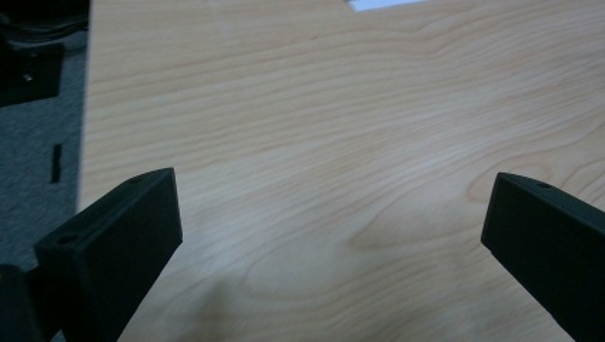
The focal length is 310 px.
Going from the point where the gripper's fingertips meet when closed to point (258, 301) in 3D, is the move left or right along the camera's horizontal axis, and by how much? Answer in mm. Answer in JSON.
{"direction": "left", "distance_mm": 25}

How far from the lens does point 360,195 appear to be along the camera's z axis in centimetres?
13.2

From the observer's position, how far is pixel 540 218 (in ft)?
0.240

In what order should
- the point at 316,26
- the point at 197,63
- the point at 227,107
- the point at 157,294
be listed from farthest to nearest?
the point at 316,26 > the point at 197,63 > the point at 227,107 > the point at 157,294

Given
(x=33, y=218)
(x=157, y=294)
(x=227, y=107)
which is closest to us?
(x=157, y=294)

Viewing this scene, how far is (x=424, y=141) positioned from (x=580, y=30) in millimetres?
168

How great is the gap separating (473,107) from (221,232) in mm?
144

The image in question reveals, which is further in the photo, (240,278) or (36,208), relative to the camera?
(36,208)

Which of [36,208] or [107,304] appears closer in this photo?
[107,304]

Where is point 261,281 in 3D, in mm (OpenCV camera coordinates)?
(-14, 40, 111)

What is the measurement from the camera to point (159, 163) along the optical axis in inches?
5.51

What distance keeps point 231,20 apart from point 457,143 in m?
0.164

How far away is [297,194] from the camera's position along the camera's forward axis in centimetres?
13.2

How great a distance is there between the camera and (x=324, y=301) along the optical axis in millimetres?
107

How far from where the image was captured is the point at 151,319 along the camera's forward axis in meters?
0.103

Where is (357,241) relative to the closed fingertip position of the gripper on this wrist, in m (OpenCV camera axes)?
(0.011, 0.021, 0.008)

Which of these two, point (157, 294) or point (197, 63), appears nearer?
point (157, 294)

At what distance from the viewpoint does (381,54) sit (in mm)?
191

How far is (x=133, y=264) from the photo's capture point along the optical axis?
0.069 m

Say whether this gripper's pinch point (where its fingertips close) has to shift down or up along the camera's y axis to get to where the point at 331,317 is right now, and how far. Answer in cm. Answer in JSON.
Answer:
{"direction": "down", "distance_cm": 4.3}

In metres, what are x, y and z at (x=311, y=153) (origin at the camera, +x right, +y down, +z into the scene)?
(0.005, -0.008, 0.145)

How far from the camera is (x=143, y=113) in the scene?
0.158 metres

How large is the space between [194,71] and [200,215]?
0.308 ft

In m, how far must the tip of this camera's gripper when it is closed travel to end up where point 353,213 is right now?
0.021

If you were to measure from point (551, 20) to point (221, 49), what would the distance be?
23.2 centimetres

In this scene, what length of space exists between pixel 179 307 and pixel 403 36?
0.199 m

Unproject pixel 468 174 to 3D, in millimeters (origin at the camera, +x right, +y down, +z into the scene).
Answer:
(76, 2, 140)
